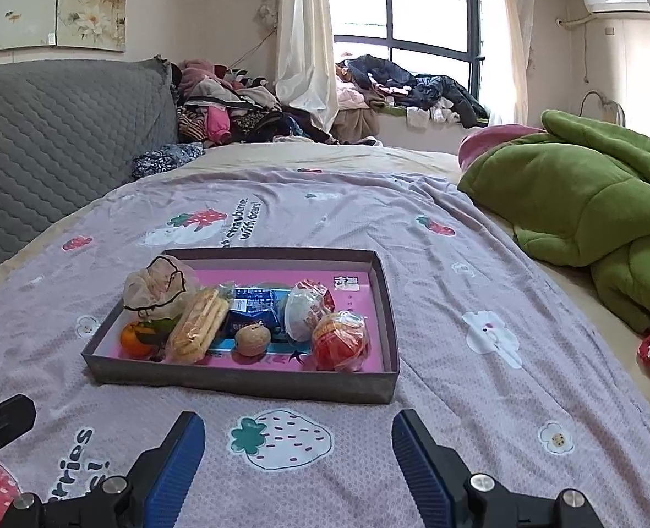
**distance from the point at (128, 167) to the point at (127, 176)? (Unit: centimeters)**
4.4 centimeters

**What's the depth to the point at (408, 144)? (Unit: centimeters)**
268.7 centimeters

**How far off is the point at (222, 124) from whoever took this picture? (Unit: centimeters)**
168.6 centimeters

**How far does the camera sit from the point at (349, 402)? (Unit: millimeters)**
264 millimeters

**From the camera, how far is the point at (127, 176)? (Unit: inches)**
45.5 inches

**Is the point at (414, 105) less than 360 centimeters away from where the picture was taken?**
yes

